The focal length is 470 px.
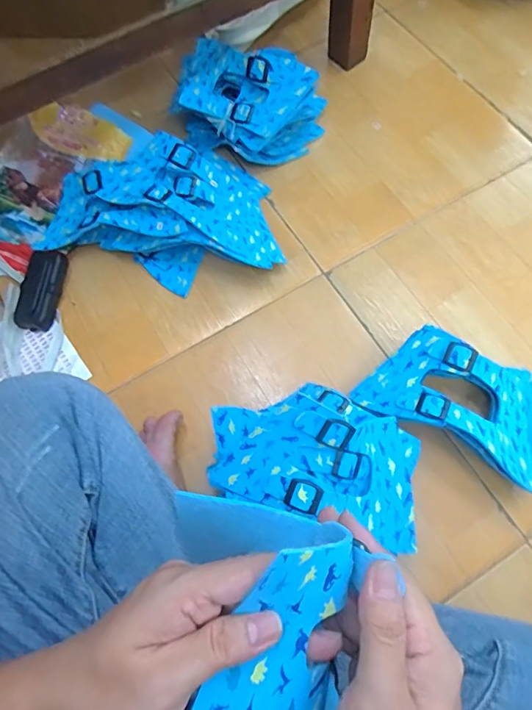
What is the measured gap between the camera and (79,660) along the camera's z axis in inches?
8.38

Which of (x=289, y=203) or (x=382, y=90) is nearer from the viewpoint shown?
(x=289, y=203)

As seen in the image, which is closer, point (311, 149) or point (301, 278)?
point (301, 278)

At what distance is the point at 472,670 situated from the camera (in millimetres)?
338

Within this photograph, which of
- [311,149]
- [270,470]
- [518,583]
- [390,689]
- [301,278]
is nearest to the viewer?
[390,689]

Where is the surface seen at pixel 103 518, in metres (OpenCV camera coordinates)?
(-0.125, 0.126, 0.362)

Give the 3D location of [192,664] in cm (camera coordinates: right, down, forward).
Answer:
(-3.2, 13.6, 20.6)

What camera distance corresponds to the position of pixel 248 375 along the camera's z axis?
607 millimetres

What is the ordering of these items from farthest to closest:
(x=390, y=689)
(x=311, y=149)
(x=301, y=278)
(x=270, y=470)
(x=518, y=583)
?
(x=311, y=149) > (x=301, y=278) > (x=518, y=583) > (x=270, y=470) > (x=390, y=689)

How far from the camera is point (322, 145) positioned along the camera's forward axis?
2.457 feet

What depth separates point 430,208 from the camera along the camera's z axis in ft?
2.25

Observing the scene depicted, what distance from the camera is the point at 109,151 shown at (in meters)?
0.70

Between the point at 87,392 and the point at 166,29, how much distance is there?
481mm

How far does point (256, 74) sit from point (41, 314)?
0.44 m

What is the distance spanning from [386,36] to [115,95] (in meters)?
0.48

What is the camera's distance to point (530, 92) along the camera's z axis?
2.517ft

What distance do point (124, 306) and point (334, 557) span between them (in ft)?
1.64

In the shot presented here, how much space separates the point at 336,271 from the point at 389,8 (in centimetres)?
55.2

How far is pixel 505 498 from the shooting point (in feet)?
1.78

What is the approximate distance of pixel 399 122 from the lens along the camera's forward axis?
762 mm

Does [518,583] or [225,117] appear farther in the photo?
[225,117]

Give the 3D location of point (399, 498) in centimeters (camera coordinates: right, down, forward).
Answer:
(13.7, 14.7, 48.1)

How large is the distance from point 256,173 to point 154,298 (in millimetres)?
254
